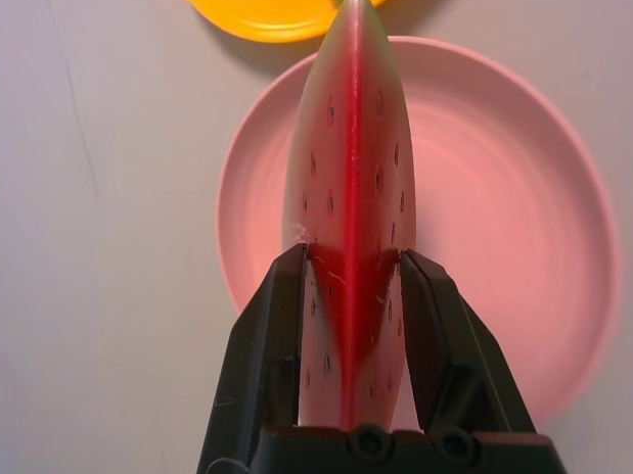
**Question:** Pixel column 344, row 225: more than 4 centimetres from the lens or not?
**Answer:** Yes.

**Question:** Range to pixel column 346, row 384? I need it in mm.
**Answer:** About 101 millimetres.

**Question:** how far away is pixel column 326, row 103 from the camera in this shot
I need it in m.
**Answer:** About 0.106 metres.

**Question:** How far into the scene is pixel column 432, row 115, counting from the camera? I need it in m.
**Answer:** About 0.185 metres.

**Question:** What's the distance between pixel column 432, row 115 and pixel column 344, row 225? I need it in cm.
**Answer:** About 11.1 centimetres.

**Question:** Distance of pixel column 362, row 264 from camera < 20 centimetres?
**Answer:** Yes.

